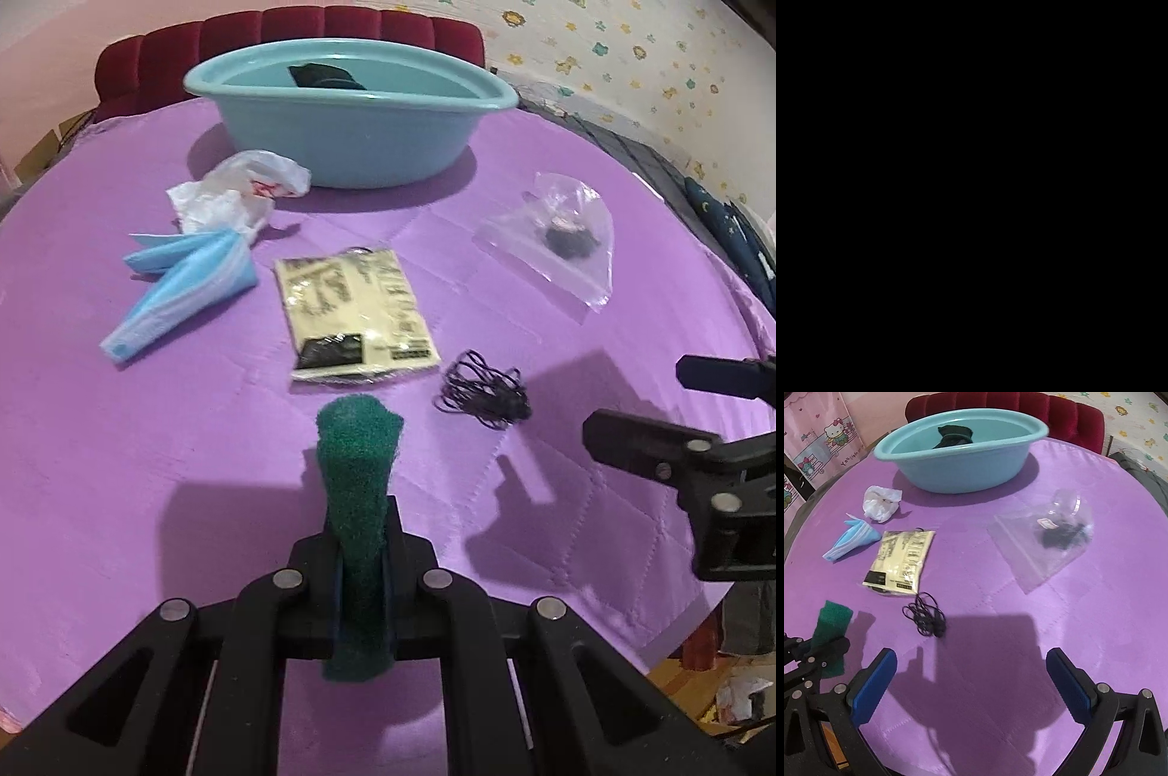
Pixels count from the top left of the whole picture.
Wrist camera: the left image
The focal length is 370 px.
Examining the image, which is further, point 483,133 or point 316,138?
point 483,133

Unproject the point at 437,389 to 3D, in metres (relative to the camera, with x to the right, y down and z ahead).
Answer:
(0.025, 0.001, 0.184)

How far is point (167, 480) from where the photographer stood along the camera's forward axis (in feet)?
0.462

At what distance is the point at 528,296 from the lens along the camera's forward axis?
8.83 inches

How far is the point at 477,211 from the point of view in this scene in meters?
0.262

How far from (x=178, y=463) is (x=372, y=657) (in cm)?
11.9

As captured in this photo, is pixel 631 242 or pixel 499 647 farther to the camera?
pixel 631 242

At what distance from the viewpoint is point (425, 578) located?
7.6 centimetres

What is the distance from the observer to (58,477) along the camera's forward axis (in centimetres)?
12.6

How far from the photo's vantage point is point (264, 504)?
0.145m

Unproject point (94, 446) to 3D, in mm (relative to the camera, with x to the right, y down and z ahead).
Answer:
(-145, 27, 138)

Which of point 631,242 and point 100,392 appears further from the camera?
point 631,242

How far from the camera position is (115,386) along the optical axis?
15.5 cm

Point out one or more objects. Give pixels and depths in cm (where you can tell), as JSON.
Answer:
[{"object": "clear zip bag", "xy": [561, 239]}, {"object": "teal basin", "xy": [353, 137], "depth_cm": 18.8}, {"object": "yellow packet", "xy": [359, 316], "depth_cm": 17.9}, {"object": "white crumpled bag", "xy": [233, 191], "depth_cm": 17.7}, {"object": "blue folded mask", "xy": [185, 286], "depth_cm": 15.3}, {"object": "black tangled cord", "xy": [484, 393]}]

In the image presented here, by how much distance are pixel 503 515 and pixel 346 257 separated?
160mm

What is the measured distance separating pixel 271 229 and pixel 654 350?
28.8 centimetres

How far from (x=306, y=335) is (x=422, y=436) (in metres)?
0.074

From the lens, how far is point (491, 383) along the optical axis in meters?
0.185
